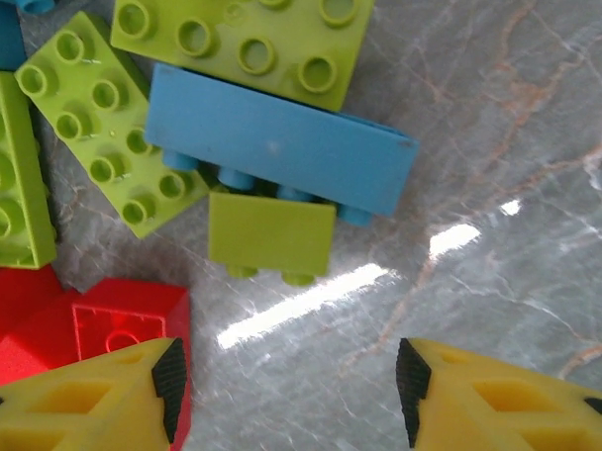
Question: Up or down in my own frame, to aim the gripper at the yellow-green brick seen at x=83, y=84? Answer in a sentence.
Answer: In the gripper's own frame, the vertical direction toward the yellow-green brick seen at x=83, y=84 is up.

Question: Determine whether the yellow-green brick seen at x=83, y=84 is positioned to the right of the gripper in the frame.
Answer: no

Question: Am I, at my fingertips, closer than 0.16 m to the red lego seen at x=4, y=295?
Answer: yes

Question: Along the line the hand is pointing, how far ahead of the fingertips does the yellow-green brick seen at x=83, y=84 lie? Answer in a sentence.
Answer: In the gripper's forward direction, the gap from the tips to the yellow-green brick seen at x=83, y=84 measures 0.052 m.

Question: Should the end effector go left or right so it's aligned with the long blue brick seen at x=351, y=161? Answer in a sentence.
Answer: Aligning the TCP with the long blue brick seen at x=351, y=161 requires a shift to the right.

